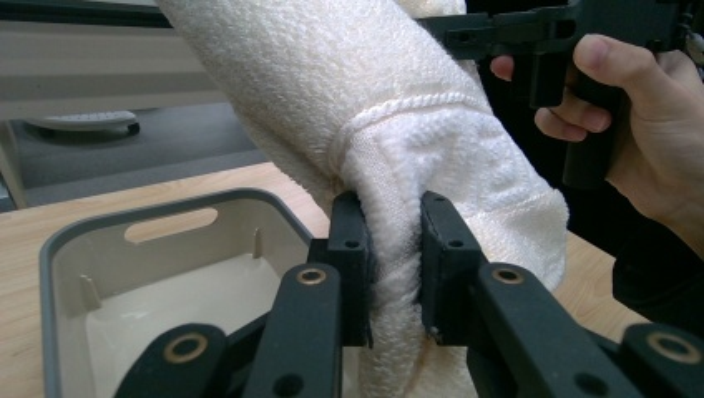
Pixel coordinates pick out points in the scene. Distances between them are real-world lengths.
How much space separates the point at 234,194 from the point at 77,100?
1.168m

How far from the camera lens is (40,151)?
1.504 m

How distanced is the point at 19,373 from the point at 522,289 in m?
0.375

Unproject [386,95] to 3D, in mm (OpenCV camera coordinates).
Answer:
(10, -30, 103)

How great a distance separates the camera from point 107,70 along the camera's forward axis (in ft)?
3.875

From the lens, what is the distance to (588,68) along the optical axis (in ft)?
0.580

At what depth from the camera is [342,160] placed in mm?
99

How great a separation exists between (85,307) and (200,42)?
1.034ft

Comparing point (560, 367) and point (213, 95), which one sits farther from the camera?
point (213, 95)

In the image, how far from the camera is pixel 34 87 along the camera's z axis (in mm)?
1088

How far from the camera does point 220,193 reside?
0.362 m

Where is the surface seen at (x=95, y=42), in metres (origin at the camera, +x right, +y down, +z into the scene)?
(-0.805, -0.493, 1.120)

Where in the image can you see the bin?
(102, 249)

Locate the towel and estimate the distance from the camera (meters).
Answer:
(432, 158), 0.109 meters

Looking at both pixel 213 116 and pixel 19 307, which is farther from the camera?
pixel 213 116

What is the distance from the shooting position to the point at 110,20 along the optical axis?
1.023m

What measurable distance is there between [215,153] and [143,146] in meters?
0.317

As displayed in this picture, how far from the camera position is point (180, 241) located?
359 millimetres

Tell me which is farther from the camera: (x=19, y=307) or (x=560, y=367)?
(x=19, y=307)
